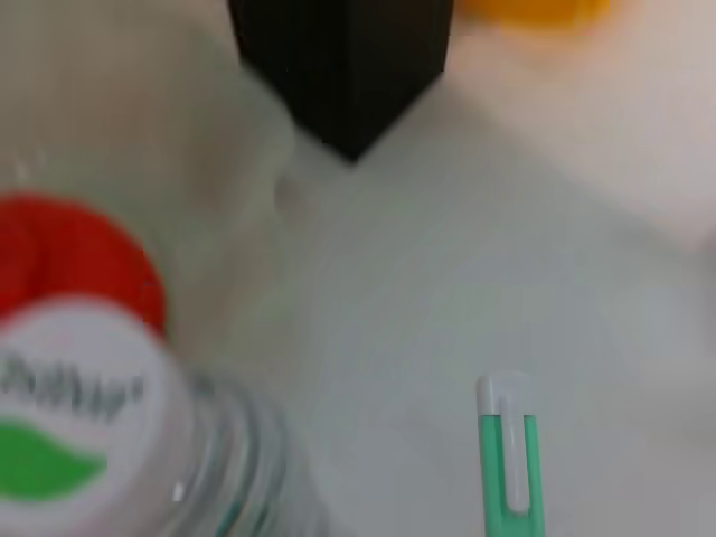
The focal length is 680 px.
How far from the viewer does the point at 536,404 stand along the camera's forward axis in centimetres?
27.4

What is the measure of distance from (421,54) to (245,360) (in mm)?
157

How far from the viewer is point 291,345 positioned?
28.8 cm

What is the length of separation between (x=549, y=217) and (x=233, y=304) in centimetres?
14.7

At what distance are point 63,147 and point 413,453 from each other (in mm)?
212

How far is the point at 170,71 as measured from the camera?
0.992 feet

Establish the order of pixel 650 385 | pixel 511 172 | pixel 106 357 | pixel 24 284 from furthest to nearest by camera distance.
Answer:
pixel 511 172 > pixel 650 385 > pixel 24 284 > pixel 106 357

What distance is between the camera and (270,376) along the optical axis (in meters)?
0.283

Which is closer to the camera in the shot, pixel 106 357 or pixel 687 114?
pixel 106 357

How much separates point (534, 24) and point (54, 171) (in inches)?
9.61

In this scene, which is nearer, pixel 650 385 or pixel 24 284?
pixel 24 284

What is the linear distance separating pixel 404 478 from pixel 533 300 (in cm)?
9.3

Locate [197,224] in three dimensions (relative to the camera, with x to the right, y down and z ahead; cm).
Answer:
(-6.6, -2.1, 29.6)

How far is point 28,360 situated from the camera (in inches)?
7.80

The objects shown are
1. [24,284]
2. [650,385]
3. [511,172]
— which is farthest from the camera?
[511,172]

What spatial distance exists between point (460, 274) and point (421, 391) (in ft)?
0.182

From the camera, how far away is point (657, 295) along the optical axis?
0.958 ft

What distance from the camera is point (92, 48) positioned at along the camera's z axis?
307mm

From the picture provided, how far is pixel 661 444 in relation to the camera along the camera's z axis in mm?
266

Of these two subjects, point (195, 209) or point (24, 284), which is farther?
point (195, 209)

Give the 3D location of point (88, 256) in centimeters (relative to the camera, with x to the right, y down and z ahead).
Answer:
(-9.7, -0.5, 25.4)

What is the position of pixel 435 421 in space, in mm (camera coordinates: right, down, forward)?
(34, 60, 273)

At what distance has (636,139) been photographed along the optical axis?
12.78 inches
